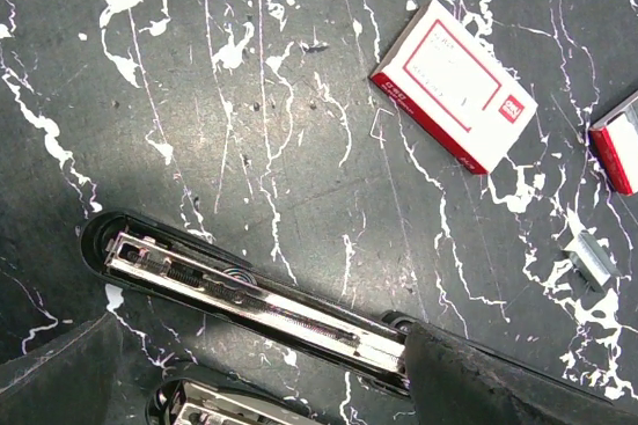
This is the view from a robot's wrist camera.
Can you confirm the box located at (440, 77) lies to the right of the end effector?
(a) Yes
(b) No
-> a
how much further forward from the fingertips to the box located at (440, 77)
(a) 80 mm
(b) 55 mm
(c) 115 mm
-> c
